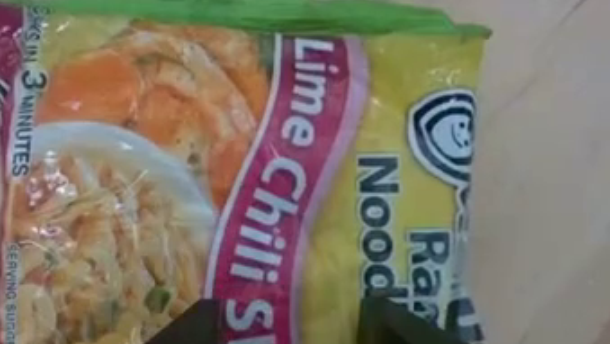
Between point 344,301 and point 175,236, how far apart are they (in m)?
0.03

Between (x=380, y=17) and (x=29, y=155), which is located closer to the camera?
(x=29, y=155)

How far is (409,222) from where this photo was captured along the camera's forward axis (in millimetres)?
112

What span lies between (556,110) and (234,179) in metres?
0.10

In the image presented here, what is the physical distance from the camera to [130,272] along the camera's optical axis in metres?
0.10

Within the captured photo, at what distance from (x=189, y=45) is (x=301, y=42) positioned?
0.073ft

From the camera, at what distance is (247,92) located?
11.4 centimetres

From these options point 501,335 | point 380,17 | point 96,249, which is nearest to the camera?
point 96,249

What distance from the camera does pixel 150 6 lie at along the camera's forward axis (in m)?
0.12

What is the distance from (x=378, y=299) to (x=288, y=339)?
18 millimetres

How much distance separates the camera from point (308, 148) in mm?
113

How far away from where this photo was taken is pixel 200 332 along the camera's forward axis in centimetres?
8.4

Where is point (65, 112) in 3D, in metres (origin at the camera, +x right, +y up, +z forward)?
(-0.046, 0.011, 0.108)

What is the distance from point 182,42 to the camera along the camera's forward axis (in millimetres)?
116

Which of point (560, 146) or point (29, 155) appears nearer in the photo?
point (29, 155)

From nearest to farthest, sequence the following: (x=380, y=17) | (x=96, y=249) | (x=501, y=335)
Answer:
(x=96, y=249) → (x=380, y=17) → (x=501, y=335)

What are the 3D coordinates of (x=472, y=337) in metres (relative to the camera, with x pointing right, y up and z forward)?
(0.033, -0.033, 0.115)

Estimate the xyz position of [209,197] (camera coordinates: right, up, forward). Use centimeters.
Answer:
(-1.8, -0.5, 10.8)

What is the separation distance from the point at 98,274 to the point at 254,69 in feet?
0.16

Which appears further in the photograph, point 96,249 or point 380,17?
point 380,17

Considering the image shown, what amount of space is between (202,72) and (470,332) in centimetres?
7.2

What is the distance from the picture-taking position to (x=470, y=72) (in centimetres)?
12.1

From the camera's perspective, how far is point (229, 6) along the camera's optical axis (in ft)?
0.40
